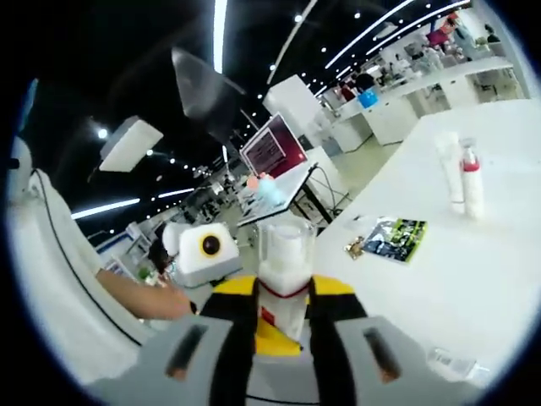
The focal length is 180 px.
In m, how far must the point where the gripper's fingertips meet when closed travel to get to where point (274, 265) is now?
0.04

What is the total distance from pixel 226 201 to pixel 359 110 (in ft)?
13.69

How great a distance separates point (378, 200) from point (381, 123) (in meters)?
2.63

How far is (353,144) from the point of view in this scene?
3.50 m

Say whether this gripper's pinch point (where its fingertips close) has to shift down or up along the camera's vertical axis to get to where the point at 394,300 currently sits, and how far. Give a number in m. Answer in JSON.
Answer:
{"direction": "down", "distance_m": 0.129}

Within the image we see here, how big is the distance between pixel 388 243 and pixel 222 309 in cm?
40.0

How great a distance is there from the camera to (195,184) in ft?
16.12

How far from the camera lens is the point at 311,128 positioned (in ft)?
14.36

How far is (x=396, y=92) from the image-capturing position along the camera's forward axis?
6.870 ft

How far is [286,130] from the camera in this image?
65.7 centimetres

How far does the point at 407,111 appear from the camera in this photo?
1.91m

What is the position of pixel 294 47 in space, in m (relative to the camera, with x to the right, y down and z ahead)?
(0.284, -3.425, 2.945)

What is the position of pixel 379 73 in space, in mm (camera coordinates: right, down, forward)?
(3003, -3874, 3845)

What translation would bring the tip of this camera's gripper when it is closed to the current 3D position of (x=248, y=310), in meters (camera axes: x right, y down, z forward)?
(-0.026, -0.005, -0.061)

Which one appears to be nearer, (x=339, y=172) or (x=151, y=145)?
(x=151, y=145)

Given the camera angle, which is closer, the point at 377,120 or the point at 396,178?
the point at 396,178

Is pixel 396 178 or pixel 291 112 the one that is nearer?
pixel 396 178

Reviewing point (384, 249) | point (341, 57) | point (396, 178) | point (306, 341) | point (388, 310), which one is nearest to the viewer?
point (388, 310)

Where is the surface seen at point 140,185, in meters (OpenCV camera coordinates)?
(-3.649, -0.325, 3.496)

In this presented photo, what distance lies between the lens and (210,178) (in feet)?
15.97

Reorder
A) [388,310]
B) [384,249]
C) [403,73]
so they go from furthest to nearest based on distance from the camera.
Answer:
1. [403,73]
2. [384,249]
3. [388,310]

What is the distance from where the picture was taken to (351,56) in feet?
13.85

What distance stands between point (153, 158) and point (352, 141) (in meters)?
4.44

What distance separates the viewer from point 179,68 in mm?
448

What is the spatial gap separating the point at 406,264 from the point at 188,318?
0.37 m

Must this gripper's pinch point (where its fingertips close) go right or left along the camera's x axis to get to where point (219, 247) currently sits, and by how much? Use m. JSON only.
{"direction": "left", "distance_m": 0.079}

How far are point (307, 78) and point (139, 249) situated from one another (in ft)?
23.02
